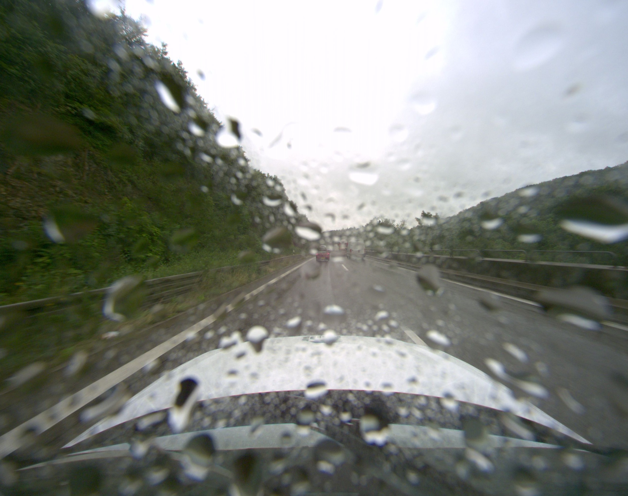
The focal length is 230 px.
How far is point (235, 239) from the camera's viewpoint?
826 inches

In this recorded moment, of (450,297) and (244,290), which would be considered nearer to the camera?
(450,297)

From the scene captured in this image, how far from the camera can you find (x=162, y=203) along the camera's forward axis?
46.5 ft

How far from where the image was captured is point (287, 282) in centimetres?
1102

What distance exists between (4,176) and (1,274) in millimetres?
3700

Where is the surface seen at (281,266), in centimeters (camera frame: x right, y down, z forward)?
(-280, 148, 1795)

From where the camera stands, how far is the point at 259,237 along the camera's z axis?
3051 centimetres

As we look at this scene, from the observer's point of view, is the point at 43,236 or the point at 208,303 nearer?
the point at 208,303

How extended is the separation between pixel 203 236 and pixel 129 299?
11.5m

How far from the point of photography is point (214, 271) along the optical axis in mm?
7838

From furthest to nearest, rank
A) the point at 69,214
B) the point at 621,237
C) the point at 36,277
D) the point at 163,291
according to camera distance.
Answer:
the point at 621,237
the point at 69,214
the point at 36,277
the point at 163,291

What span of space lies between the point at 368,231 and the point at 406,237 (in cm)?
1630

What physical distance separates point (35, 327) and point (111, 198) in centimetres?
1051

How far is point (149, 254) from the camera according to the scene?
33.7 feet

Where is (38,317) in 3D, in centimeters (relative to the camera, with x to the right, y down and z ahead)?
(-386, 96, 324)

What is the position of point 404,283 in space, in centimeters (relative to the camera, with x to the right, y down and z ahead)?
(350, 149, 958)

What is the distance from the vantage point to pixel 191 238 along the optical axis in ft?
50.4

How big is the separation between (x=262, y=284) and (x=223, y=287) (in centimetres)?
247

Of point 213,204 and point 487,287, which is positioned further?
point 213,204

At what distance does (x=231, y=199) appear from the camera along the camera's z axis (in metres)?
26.9

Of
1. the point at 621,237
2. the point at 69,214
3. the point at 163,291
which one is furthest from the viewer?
the point at 621,237

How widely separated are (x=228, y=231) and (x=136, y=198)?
610 cm

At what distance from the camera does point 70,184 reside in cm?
932
